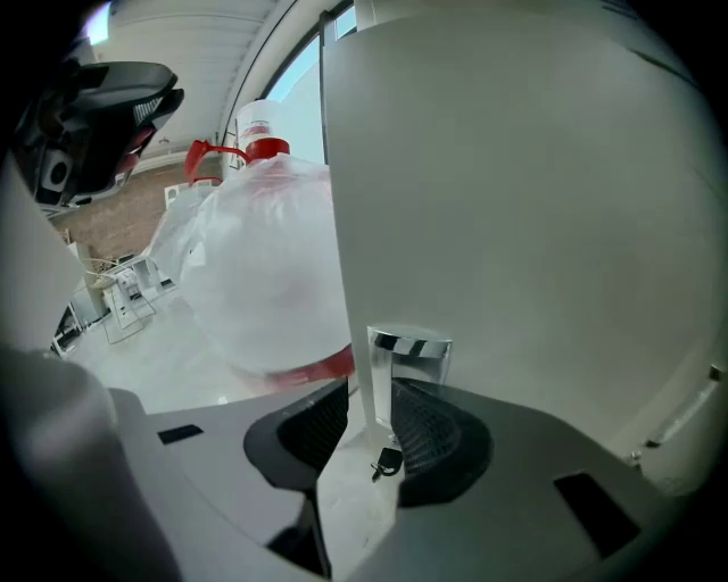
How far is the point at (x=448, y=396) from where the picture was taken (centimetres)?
7.5

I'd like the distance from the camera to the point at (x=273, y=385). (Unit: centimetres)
17.4

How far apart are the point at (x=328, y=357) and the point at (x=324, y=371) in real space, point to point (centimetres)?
1.8

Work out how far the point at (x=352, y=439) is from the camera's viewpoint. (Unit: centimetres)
27.6

